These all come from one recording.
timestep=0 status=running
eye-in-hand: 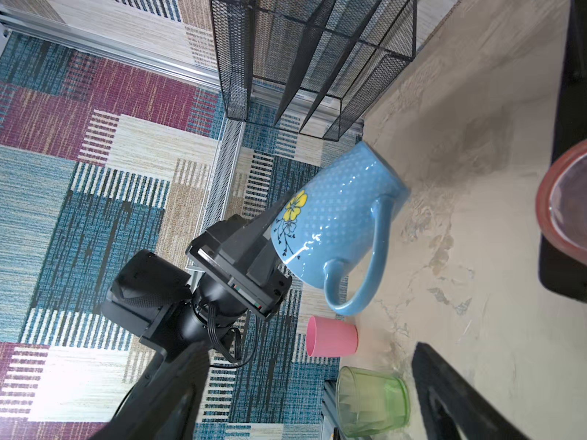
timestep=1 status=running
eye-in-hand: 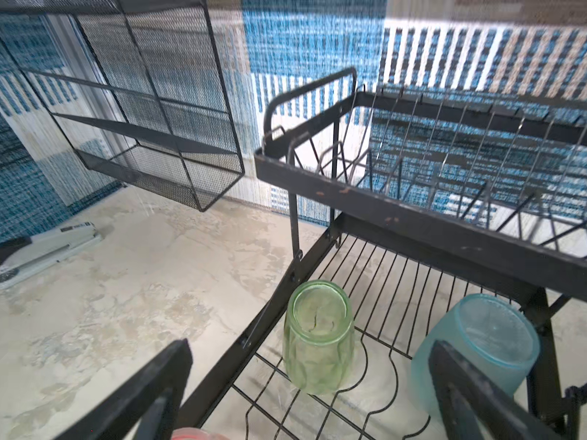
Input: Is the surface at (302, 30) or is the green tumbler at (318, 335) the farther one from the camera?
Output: The surface at (302, 30)
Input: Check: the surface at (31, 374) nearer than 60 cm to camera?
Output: Yes
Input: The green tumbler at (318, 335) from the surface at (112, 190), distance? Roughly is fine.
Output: 73 cm
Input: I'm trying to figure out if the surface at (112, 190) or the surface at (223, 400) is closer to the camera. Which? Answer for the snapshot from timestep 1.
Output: The surface at (223, 400)
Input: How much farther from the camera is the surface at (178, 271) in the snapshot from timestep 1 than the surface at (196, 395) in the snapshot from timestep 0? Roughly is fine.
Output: 35 cm
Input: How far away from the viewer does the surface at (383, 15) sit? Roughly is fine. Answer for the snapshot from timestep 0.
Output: 44 cm
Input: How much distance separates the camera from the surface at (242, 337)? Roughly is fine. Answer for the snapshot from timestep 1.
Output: 27 cm
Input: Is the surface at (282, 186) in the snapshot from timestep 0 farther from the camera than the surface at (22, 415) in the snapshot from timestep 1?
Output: Yes
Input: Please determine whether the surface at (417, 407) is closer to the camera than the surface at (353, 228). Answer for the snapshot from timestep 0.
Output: No
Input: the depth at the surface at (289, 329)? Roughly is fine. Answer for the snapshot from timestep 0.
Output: 70 cm
